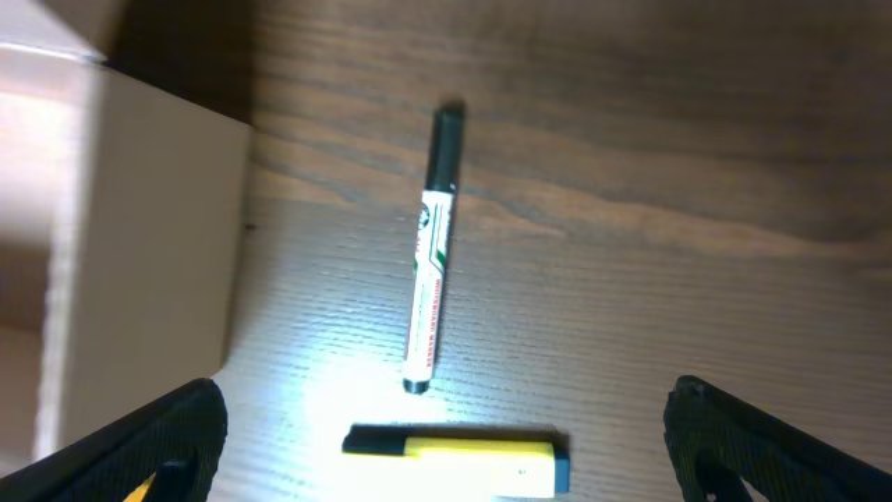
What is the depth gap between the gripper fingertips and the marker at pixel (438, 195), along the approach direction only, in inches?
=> Still 5.3 inches.
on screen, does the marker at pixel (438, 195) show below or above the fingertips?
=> The marker at pixel (438, 195) appears above the fingertips in the image.
